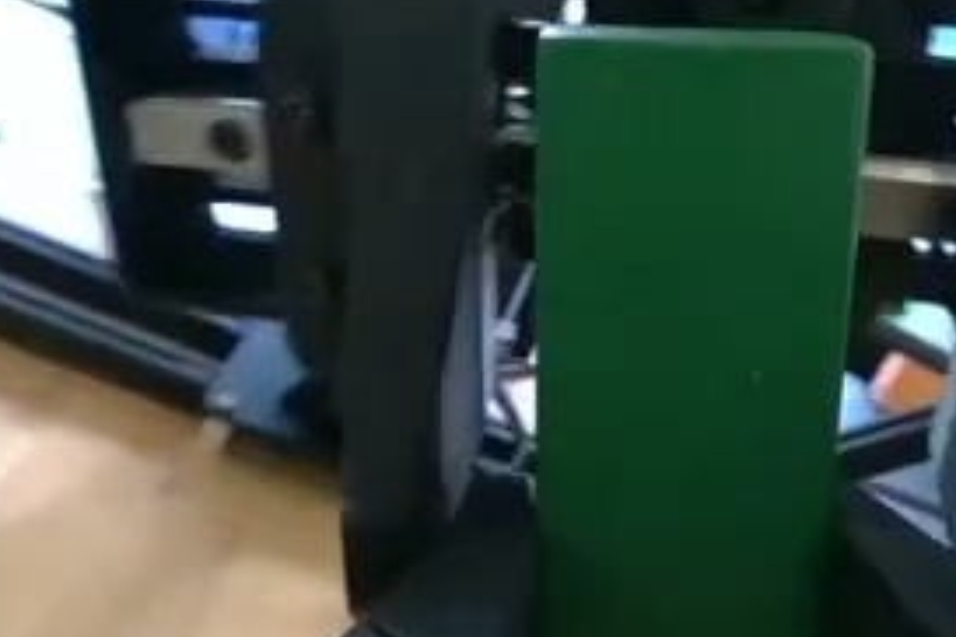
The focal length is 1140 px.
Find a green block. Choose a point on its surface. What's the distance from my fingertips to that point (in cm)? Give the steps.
Where the fingertips would meet: at (683, 537), depth ≈ 11.0 cm
Green block: at (695, 120), depth ≈ 8.9 cm
Ahead = object depth − fingertip depth = 8.9 − 11.0 = -2.1 cm
Right of the fingertips ≈ -0.1 cm
Down from the fingertips ≈ -3.6 cm
Distance = √(ahead² + right² + down²) = √((-2.1)² + (-0.1)² + (-3.6)²) = 4.2 cm
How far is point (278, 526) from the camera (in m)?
0.51
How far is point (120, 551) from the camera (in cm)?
45.8
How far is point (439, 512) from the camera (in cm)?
10.9
